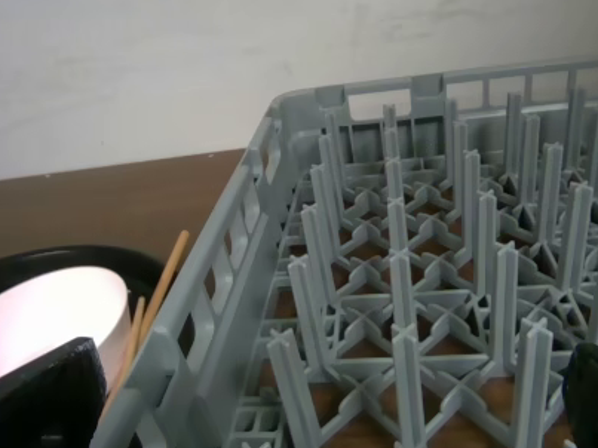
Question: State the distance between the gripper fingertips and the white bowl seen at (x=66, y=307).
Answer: 12.9 inches

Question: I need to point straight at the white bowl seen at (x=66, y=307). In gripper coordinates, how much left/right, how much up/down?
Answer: left: 7.6 inches, then down: 6.1 inches

